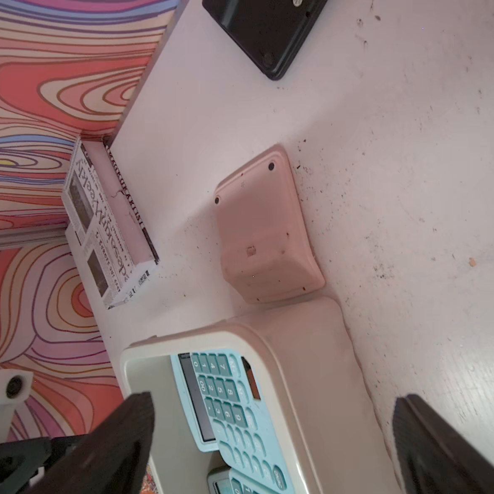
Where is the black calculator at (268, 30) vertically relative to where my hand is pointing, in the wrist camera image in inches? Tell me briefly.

5.7 in up in the wrist view.

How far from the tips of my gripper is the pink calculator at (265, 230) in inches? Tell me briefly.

8.5 in.

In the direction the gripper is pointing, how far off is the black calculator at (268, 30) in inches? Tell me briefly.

Close to 10.7 in.

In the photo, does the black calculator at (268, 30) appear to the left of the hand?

yes

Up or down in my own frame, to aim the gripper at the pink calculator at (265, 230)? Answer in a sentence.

Move the gripper down.

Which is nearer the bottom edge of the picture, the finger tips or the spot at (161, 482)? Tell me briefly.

The spot at (161, 482) is nearer the bottom of the picture than the finger tips.

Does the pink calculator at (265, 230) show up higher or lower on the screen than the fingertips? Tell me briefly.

The pink calculator at (265, 230) is higher in the photo.

